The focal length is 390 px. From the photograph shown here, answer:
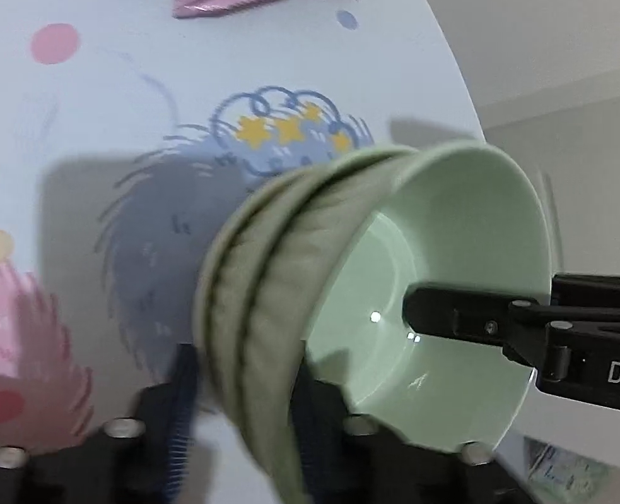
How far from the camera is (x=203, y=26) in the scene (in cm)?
17.0

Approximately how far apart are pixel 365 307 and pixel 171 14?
6.84 inches

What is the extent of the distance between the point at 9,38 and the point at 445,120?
271mm

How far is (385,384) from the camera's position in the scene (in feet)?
0.615

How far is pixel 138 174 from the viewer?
157 millimetres

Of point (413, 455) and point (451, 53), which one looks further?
point (451, 53)

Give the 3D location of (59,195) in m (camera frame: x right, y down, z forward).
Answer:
(-0.105, -0.025, 0.139)

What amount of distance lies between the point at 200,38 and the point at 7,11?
10.3 cm

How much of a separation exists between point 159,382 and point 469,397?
0.151 metres

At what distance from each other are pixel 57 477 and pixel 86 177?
128mm

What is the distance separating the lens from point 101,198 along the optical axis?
14.9 centimetres

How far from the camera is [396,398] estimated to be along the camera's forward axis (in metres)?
0.185

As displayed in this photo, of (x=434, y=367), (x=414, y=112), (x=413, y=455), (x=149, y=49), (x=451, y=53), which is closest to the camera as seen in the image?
(x=413, y=455)

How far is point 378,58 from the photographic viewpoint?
22.5cm

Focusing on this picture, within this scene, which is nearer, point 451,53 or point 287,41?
point 287,41

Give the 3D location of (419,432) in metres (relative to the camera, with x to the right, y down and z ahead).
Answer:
(0.057, 0.088, 0.174)

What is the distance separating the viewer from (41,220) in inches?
5.34

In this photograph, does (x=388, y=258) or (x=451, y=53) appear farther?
(x=451, y=53)

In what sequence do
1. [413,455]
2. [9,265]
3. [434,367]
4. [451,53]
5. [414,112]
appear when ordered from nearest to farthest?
[413,455] → [9,265] → [434,367] → [414,112] → [451,53]

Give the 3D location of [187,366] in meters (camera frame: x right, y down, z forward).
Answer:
(-0.035, 0.033, 0.105)

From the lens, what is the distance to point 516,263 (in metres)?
0.151

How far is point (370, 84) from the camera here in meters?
0.221
